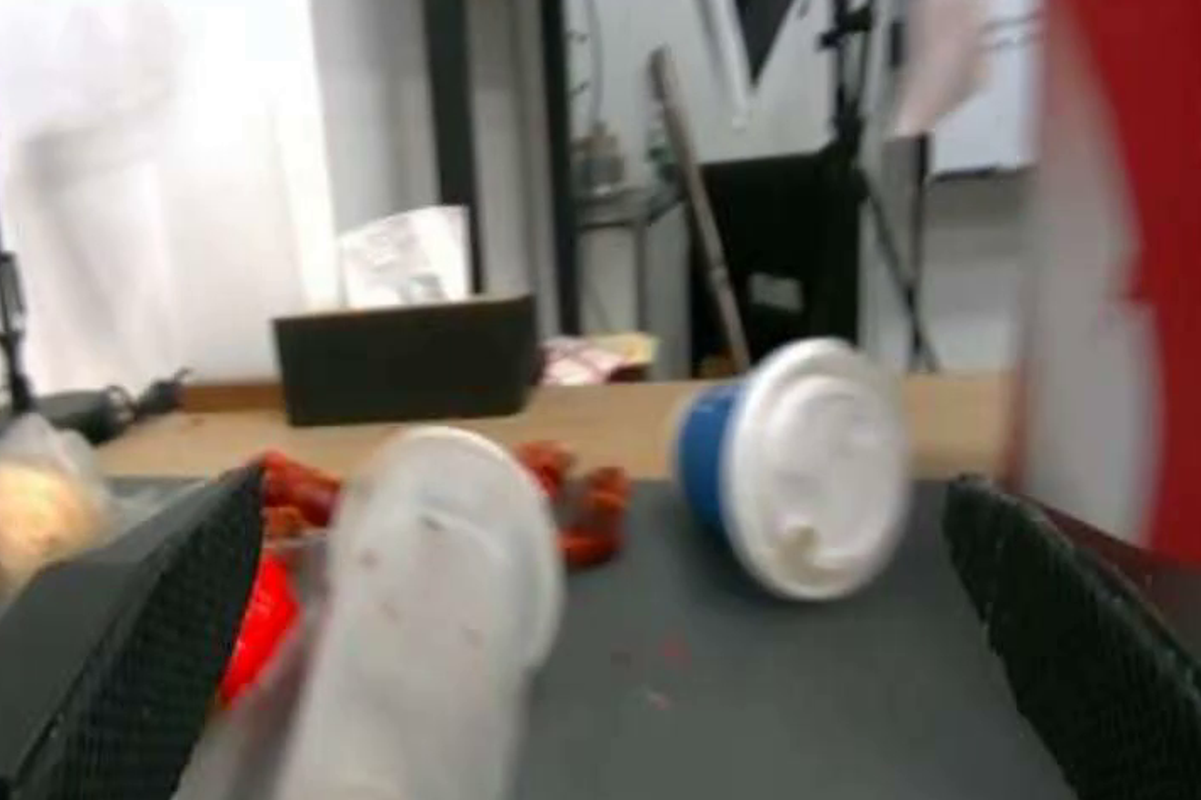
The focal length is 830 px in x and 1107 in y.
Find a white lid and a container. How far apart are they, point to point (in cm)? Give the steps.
White lid: pixel (814, 459), depth ≈ 36.9 cm
Container: pixel (447, 569), depth ≈ 26.6 cm
Offset in the image plane ≈ 15.6 cm
Depth offset = 36.9 − 26.6 = 10.3 cm
Distance = √(offset in the image plane² + depth offset²) = √(15.6² + 10.3²) = 18.7 cm
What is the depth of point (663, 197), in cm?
222.6
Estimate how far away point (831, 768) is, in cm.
28.6
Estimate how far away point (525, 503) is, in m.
0.31
